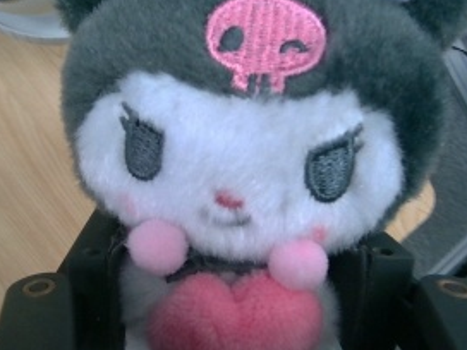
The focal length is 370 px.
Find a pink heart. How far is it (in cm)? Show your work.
Pixel: (232, 335)
Edges: (148, 337), (318, 337)
Size in pixels = 318 - 148 = 170 px
True size ≈ 3.3 cm
Distance from the camera = focal length · true size / size in pixels = 370 · 3.3 / 170 = 7.2 cm
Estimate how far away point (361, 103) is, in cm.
6.3
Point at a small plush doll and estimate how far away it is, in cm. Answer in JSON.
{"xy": [253, 100], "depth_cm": 6.2}
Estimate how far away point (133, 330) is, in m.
0.080
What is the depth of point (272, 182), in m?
0.066
